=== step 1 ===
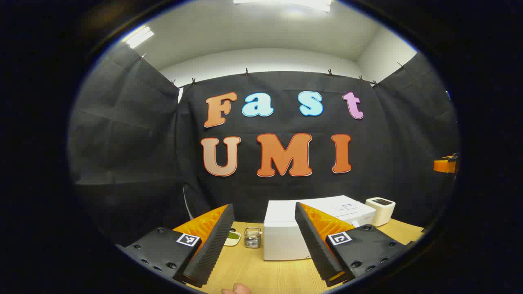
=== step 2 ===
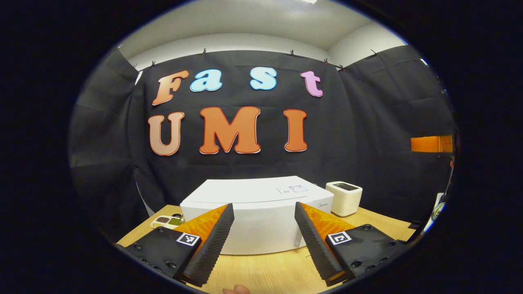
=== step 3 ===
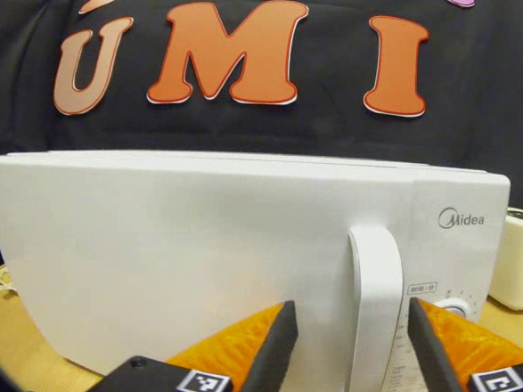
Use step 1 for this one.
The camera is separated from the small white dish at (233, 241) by forty-nine centimetres.
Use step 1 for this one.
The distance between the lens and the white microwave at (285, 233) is thirty-three centimetres.
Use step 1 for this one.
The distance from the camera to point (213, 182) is ninety centimetres.
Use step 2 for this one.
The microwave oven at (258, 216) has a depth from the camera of twenty-seven centimetres.
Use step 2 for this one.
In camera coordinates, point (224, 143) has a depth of seventy-three centimetres.
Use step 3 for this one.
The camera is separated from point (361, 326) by ten centimetres.
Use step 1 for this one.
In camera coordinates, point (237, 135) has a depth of ninety centimetres.
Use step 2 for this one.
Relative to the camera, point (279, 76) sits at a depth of eighty centimetres.
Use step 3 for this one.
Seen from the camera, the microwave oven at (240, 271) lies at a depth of thirteen centimetres.
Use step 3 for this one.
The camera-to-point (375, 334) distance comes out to ten centimetres.
